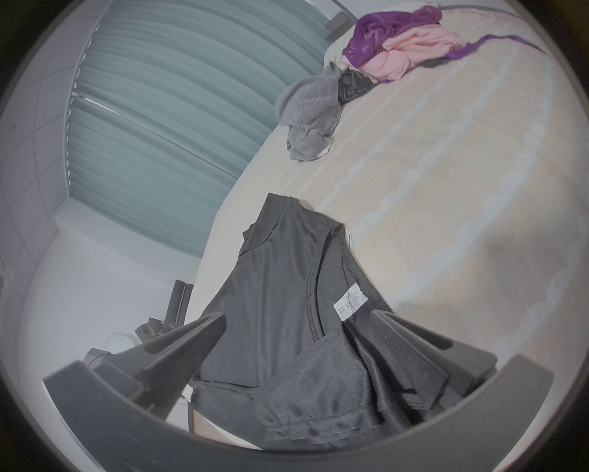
**Am I right that the surface at 372,277 is closer to the camera than the surface at 319,273, or not? (Y/N)**
Y

**the depth at the surface at 300,236? Give it in cm. A rough figure will do. Write numbers in words.**
twenty-two centimetres

**Out of the surface at 238,204 and the surface at 338,359, which is closer in?**
the surface at 338,359

**How far back from the lens is the surface at 171,289? Give it in cm. A rough figure will do. Write numbers in words.**
one hundred eighty-four centimetres

**Does the gap between the lens and the surface at 350,129 exceed 42 centimetres? (Y/N)**
N

